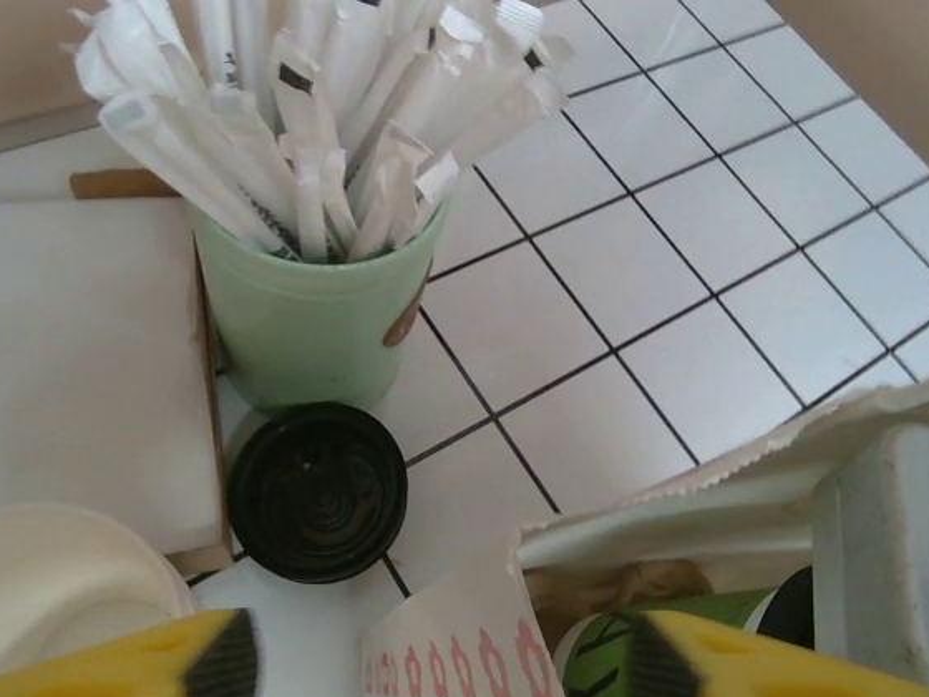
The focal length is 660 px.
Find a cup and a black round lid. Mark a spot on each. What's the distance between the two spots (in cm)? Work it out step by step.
Cup: pixel (312, 332), depth ≈ 27.8 cm
Black round lid: pixel (321, 477), depth ≈ 34.2 cm
Gap across the image ≈ 6.9 cm
Depth gap = 34.2 − 27.8 = 6.4 cm
Straight-line distance = √(gap across the image² + depth gap²) = √(6.9² + 6.4²) = 9.4 cm
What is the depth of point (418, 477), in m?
0.374
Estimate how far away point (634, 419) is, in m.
0.416
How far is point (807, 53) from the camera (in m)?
0.611
